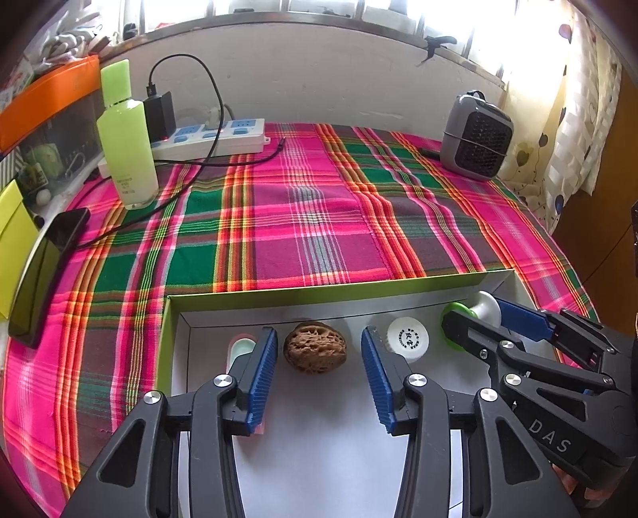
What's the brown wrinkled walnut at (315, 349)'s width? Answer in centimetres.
2.8
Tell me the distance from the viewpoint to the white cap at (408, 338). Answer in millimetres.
127
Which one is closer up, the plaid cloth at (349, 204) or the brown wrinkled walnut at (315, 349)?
brown wrinkled walnut
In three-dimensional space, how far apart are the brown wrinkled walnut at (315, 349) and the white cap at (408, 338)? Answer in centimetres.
5.3
